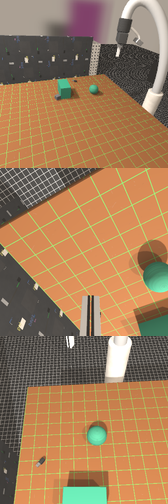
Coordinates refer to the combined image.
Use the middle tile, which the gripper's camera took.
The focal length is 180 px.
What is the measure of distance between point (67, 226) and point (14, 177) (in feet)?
3.050

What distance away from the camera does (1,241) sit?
33.1cm

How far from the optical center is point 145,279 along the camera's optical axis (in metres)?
0.321

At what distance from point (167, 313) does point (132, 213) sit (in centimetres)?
27.0

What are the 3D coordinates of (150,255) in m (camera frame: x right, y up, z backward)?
(0.128, -0.006, -0.337)

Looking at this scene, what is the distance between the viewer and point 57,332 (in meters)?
0.860

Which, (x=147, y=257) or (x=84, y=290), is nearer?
(x=147, y=257)

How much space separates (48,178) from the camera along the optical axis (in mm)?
1068

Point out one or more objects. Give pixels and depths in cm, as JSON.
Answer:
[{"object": "ball", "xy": [159, 277], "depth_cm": 30.2}]

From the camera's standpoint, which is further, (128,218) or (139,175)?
(128,218)

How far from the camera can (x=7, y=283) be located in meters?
0.718

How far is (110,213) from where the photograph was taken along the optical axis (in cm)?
29.8

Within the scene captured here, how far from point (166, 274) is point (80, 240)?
16.1 cm

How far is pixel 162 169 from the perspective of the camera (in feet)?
0.863

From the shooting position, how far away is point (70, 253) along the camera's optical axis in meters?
0.339

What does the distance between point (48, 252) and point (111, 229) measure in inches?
4.86

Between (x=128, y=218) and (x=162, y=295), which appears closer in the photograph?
(x=128, y=218)

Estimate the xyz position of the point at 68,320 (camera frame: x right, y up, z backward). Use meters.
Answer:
(-0.082, -0.378, -0.998)
